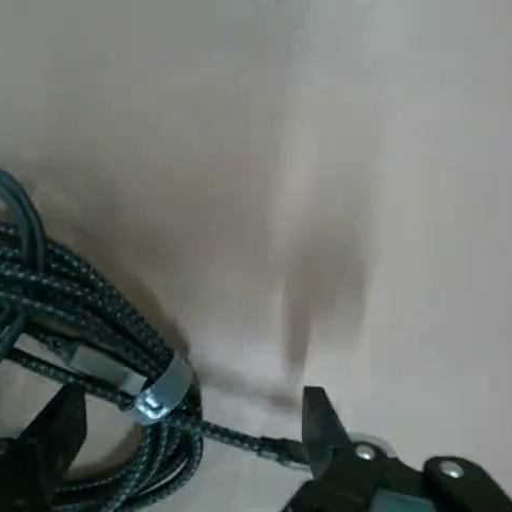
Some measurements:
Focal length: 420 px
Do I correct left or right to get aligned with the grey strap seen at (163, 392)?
Left.

